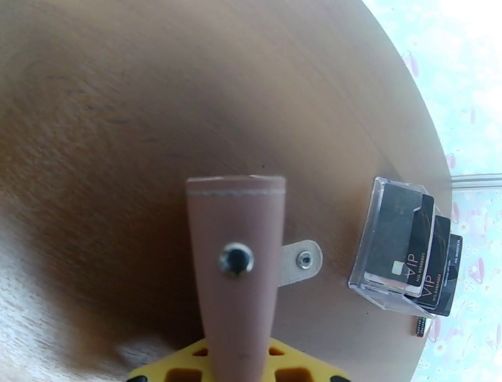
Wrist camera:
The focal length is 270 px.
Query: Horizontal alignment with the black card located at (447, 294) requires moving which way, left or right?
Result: right
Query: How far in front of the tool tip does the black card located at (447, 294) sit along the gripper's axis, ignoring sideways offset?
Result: 7.3 centimeters
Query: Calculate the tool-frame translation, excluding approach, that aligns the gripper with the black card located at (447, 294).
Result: right: 19.9 centimeters; down: 8.1 centimeters
